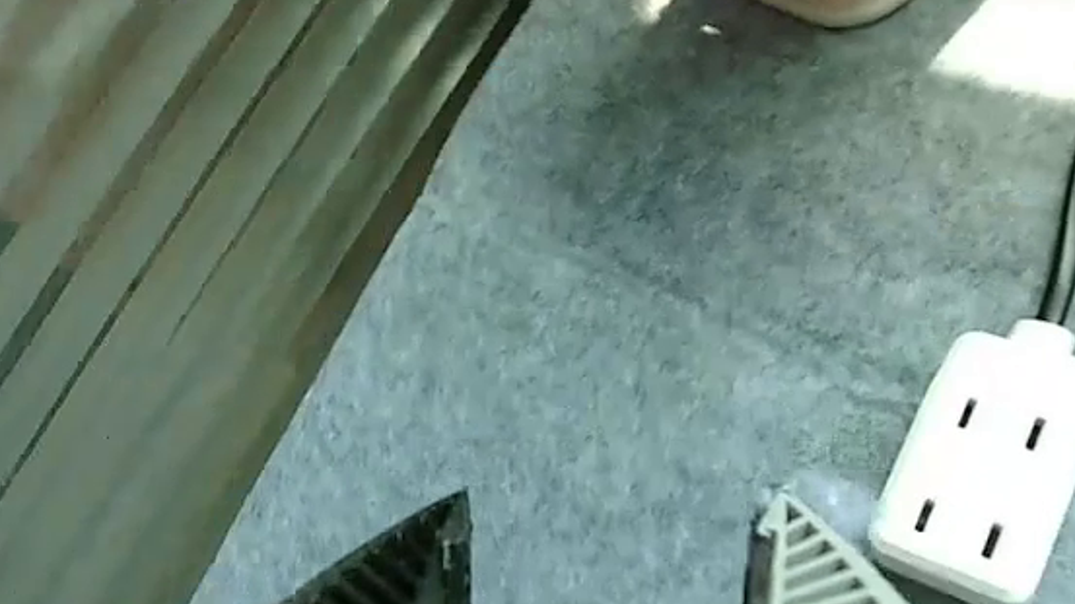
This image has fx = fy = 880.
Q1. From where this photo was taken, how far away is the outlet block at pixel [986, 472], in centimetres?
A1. 16.9 centimetres from the camera.

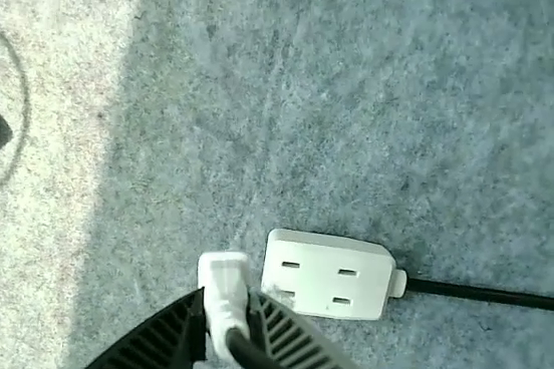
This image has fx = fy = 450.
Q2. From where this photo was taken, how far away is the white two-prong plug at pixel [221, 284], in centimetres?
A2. 13.2 centimetres from the camera.

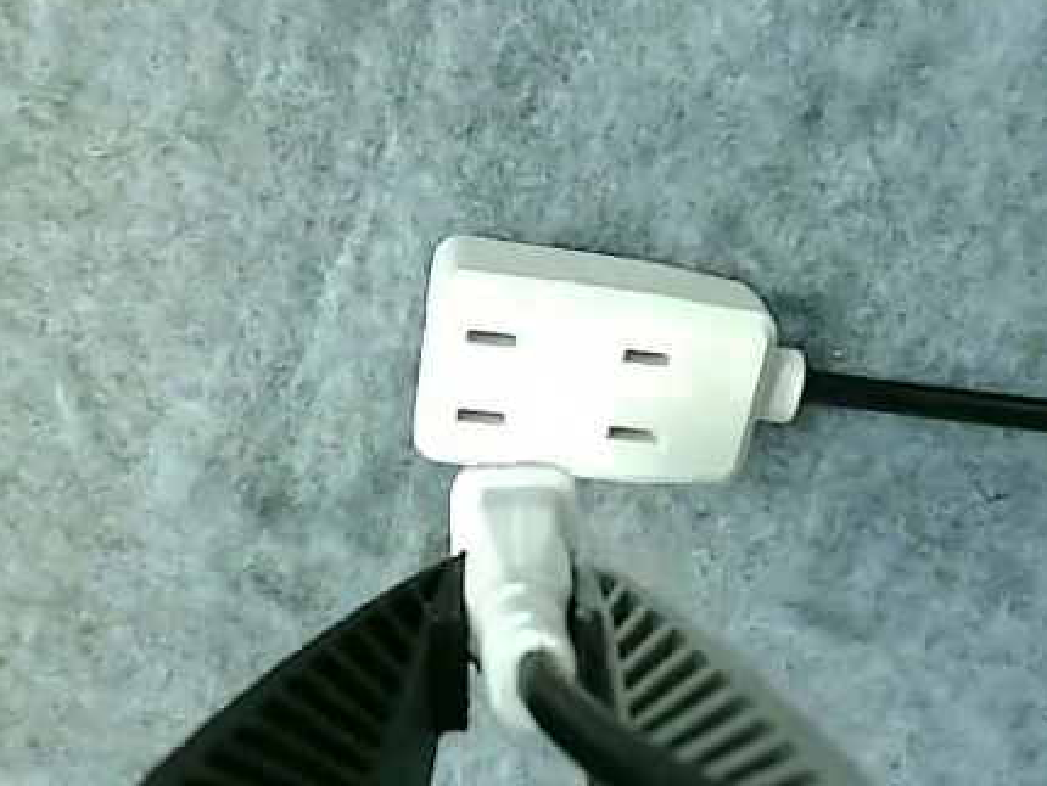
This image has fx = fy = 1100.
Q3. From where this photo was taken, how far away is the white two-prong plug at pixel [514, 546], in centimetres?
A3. 13.1 centimetres from the camera.

